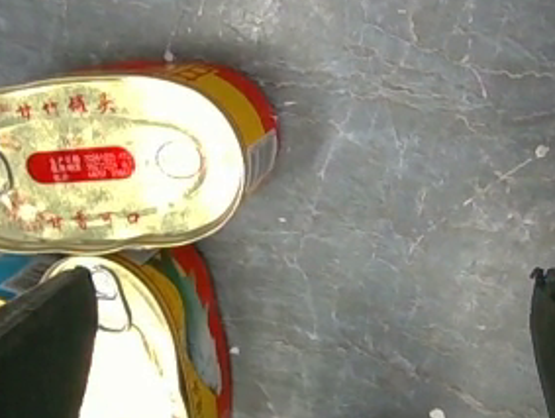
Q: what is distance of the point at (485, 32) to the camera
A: around 27.7cm
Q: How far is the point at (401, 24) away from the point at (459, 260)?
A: around 9.8cm
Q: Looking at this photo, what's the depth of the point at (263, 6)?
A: around 30.1cm
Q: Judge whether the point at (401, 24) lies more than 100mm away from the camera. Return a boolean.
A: true
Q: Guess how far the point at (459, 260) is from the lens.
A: around 31.1cm
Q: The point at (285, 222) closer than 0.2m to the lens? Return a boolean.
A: false
